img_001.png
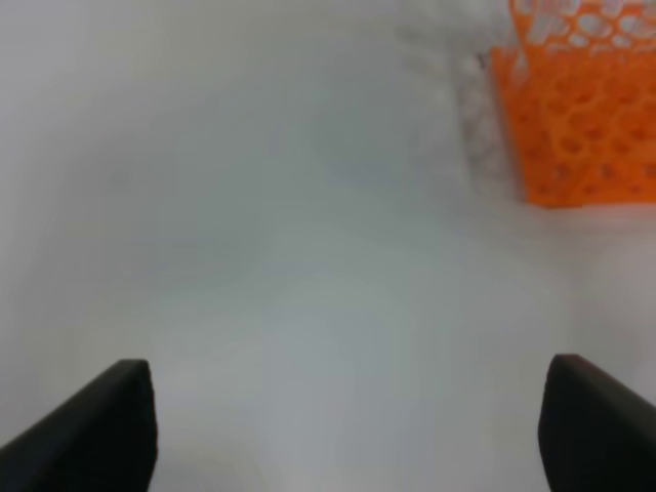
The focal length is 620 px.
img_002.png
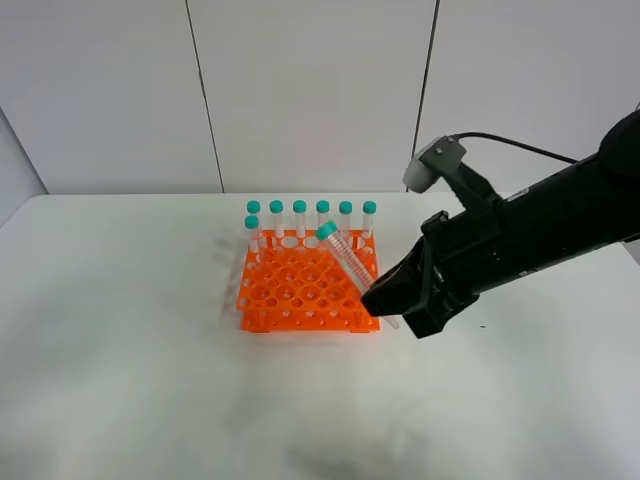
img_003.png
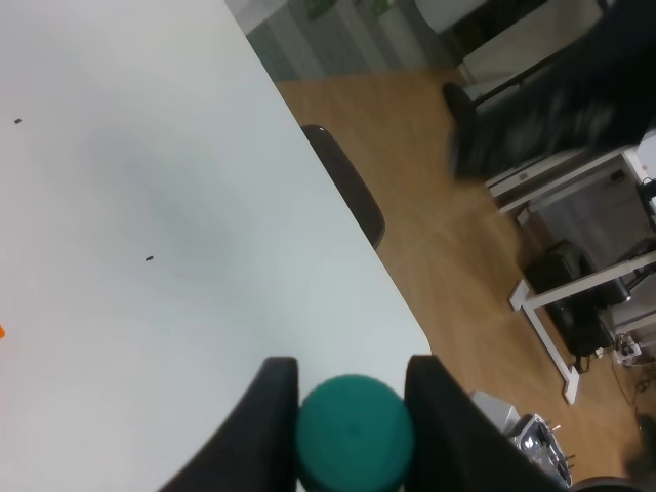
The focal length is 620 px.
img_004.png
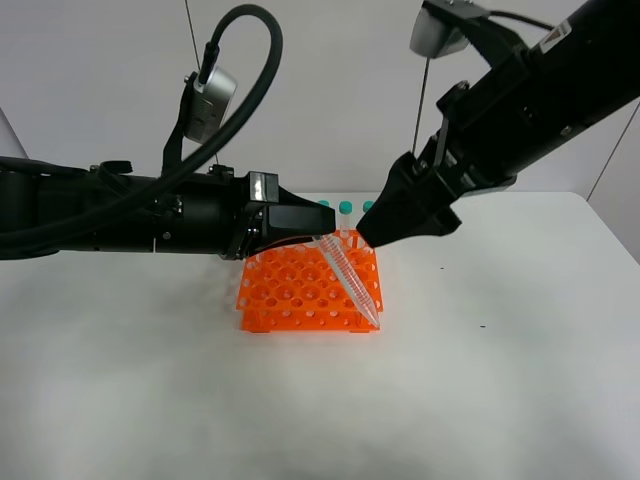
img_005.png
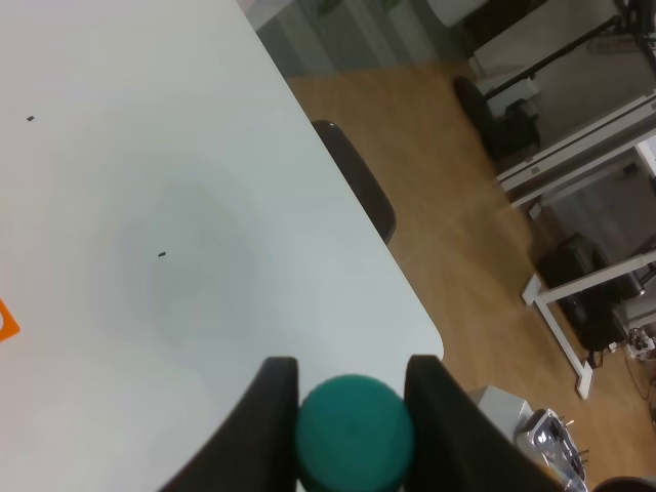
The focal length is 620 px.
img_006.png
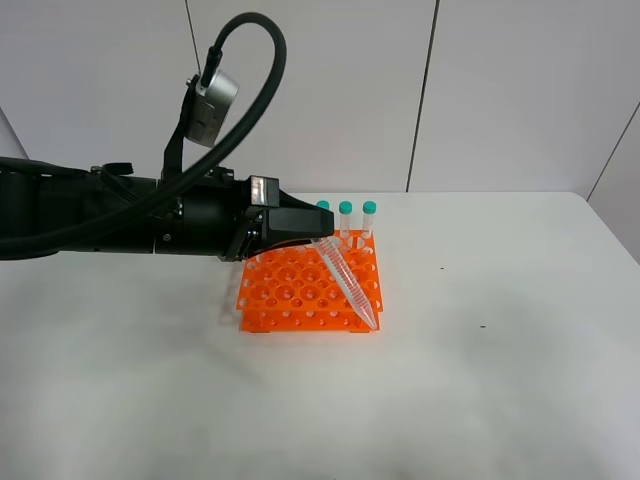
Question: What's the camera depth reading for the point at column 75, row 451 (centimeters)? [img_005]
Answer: Estimated at 29.6 cm.

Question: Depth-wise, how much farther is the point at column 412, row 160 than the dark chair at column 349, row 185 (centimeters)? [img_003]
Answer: It's 163.9 cm farther away.

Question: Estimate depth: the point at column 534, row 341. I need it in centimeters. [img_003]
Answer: Roughly 285.2 cm from the viewpoint.

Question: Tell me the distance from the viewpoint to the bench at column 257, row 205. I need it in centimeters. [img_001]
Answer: The bench at column 257, row 205 sits about 44.5 cm away.

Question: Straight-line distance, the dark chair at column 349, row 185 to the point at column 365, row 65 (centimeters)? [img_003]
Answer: It comes to 180.5 cm.

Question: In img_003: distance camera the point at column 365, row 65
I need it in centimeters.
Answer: Close to 272.1 cm.

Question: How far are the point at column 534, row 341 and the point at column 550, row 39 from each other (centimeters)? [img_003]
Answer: 182.2 cm or so.

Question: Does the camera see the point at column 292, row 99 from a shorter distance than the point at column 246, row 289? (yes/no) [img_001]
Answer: No

